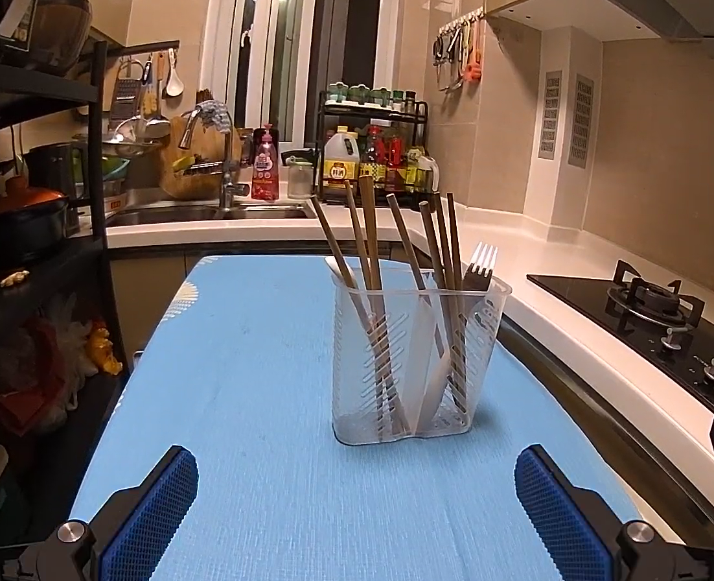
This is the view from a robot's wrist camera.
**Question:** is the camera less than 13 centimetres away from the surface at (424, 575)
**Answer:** no

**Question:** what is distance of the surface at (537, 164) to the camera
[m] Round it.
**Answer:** 1.15 metres

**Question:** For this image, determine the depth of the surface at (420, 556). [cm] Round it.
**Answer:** 24 centimetres

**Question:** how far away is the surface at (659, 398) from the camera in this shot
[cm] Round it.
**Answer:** 35 centimetres

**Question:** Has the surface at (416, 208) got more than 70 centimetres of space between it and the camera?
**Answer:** yes

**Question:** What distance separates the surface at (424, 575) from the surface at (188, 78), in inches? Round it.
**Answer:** 63 inches

